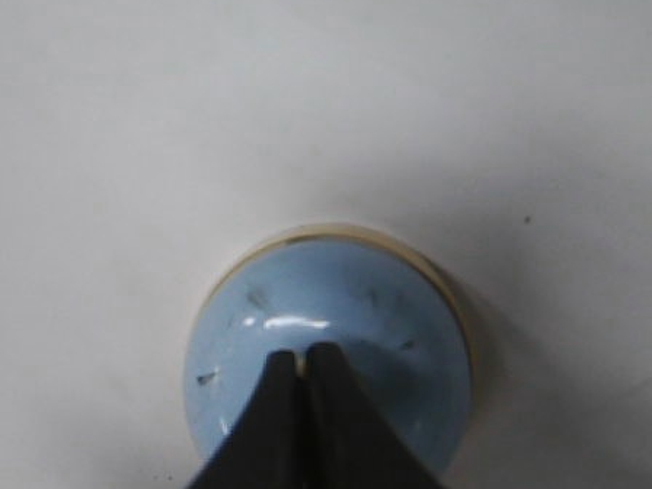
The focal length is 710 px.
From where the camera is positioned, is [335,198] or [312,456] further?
[335,198]

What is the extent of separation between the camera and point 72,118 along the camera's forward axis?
16.8 centimetres

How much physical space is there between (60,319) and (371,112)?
0.089 meters

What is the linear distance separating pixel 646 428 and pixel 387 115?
0.091 m

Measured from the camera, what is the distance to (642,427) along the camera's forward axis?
0.167 metres

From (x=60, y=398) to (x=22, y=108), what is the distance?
7.0cm

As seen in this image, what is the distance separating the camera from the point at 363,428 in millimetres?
89

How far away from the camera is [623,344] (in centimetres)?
16.6

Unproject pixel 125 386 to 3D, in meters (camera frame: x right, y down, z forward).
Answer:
(-0.048, 0.034, 0.173)

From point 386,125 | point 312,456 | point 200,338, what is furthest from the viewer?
point 386,125

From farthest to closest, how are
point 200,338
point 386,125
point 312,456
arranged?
point 386,125
point 200,338
point 312,456

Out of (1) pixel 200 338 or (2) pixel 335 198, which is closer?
(1) pixel 200 338

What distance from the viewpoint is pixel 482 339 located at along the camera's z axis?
167 mm

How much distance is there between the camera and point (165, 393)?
172mm

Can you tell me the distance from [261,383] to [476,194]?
0.083 metres

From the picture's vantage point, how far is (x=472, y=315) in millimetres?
167

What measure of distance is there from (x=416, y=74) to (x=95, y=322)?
3.77 inches

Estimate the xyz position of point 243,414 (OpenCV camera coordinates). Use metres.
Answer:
(-0.011, 0.022, 0.092)

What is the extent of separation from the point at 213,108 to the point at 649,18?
0.099 m

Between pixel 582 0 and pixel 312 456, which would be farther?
pixel 582 0

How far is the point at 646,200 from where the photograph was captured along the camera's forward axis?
6.41 inches

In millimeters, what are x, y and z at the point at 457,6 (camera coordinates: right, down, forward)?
(30, -54, 161)

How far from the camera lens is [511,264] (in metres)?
0.165
